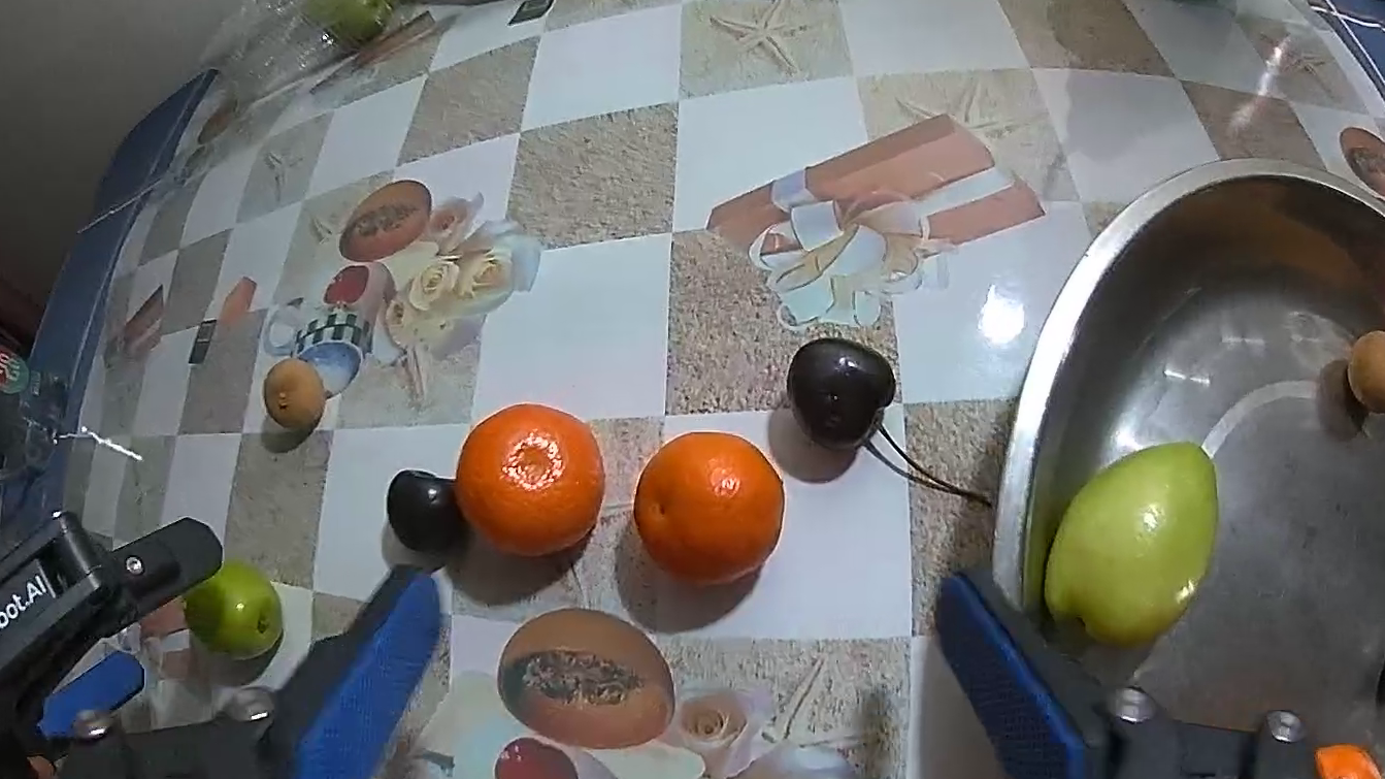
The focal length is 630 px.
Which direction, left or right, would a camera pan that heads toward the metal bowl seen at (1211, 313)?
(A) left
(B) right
B
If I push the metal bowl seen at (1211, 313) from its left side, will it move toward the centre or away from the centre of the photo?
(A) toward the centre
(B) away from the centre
B
